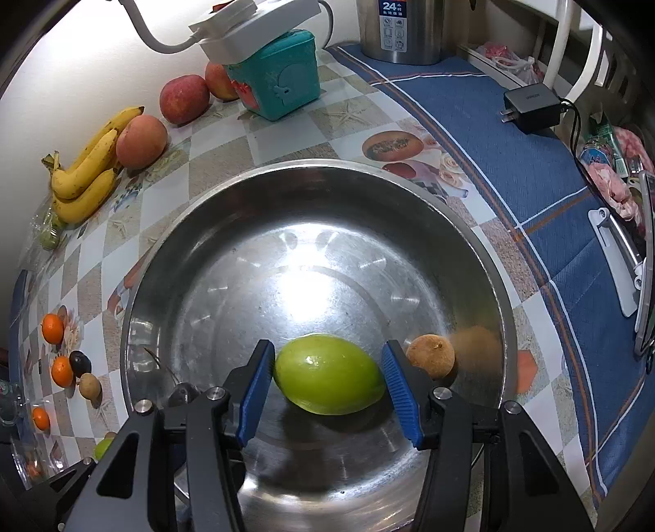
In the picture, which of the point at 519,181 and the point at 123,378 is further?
the point at 519,181

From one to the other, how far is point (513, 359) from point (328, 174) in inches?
5.75

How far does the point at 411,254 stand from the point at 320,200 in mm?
66

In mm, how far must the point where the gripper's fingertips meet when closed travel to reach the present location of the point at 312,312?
28

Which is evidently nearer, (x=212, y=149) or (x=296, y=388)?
(x=296, y=388)

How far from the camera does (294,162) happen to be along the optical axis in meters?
0.147

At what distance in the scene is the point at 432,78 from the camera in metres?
0.220

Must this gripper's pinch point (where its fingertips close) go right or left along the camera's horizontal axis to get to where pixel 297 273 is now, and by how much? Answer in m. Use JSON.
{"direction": "left", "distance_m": 0.019}

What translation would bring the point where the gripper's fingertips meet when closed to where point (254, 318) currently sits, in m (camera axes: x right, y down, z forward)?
(-0.046, -0.013, 0.023)

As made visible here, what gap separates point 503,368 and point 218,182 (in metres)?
0.241

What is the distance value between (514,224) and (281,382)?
18.9cm

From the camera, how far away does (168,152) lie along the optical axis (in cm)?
23.3

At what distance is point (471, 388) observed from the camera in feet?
0.355

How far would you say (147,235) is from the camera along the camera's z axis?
0.625 ft

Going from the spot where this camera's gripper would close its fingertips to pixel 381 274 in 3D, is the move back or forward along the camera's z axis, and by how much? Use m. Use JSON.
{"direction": "forward", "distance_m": 0.019}

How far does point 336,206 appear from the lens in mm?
156

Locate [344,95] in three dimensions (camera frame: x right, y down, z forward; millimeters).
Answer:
(19, -201, 217)

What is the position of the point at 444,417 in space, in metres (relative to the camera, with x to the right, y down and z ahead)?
(0.037, 0.042, 0.063)

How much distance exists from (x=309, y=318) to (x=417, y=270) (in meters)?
0.071

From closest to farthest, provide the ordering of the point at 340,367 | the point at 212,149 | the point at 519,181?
the point at 340,367
the point at 519,181
the point at 212,149

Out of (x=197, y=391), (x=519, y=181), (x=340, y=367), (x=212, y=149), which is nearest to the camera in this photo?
(x=340, y=367)

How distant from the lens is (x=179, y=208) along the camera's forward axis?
0.632 ft

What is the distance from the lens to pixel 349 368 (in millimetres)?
104

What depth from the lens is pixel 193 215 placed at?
149 millimetres

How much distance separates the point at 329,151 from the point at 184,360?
0.639ft

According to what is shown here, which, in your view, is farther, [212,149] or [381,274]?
[212,149]

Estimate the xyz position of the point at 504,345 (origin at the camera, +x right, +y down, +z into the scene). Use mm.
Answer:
(85, 31, 96)
